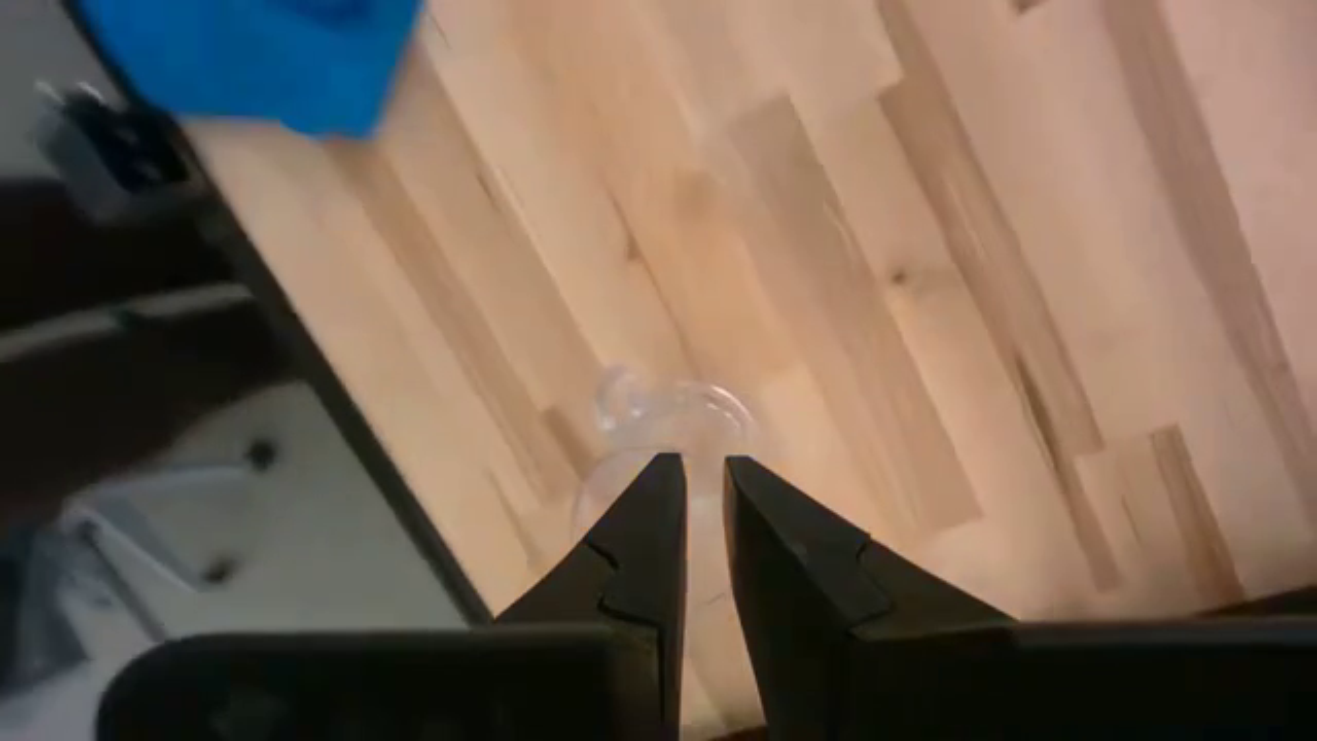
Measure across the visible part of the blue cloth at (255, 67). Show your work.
True size ~ 12.2 cm
Edge pixels: (120, 67), (394, 67)
Apparent size = 394 - 120 = 274 px
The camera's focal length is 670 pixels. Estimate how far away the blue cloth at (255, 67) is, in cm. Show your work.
Distance = focal length * true size / apparent size = 670 * 12.2 / 274 = 29.8 cm
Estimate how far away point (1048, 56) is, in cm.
25.5
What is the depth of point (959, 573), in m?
0.33
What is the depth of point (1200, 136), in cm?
25.3
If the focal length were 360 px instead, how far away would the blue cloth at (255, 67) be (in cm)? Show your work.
Distance = focal length * true size / apparent size = 360 * 12.2 / 274 = 16.0 cm
